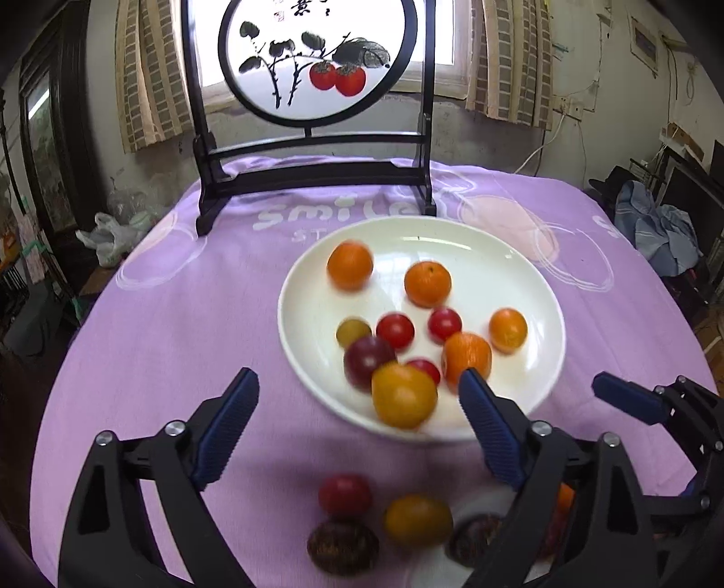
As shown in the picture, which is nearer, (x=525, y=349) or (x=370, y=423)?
(x=370, y=423)

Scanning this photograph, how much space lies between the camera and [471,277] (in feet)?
0.930

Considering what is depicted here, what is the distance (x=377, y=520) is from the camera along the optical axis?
0.136 metres

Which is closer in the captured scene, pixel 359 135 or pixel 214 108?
pixel 359 135

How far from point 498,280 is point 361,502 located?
25.1 cm

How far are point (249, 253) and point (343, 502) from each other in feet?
0.933

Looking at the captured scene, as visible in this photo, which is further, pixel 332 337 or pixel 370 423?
pixel 332 337

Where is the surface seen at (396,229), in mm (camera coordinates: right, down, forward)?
(45, -81, 319)

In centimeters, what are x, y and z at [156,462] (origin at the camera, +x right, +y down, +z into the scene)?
(-5.5, 4.5, 5.1)

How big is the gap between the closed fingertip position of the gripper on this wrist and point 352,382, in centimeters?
5.7

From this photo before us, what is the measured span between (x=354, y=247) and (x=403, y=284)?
0.065m

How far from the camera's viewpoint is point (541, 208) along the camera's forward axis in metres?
0.395

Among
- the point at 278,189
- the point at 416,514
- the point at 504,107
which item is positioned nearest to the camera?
the point at 416,514

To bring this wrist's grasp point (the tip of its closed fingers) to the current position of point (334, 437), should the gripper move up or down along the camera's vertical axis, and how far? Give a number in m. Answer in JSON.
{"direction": "down", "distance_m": 0.064}

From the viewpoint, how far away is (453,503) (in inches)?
5.54

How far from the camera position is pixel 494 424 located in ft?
0.258

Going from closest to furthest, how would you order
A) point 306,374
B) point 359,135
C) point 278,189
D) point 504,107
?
point 306,374
point 359,135
point 278,189
point 504,107

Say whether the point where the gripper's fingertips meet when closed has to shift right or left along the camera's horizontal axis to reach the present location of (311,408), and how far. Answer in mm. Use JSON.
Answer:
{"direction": "left", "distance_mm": 35}

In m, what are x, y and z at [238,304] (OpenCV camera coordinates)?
(-0.122, 0.006, 0.265)

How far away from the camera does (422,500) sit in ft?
0.411

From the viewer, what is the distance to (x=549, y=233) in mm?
345

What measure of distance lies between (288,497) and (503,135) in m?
1.206

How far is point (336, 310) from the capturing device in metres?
0.256

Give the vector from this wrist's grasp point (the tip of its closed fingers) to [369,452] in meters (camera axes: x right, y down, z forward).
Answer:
(0.008, 0.071, 0.040)

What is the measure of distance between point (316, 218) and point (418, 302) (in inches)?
7.84

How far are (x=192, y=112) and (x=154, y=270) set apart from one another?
247mm

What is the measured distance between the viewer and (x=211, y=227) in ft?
1.267
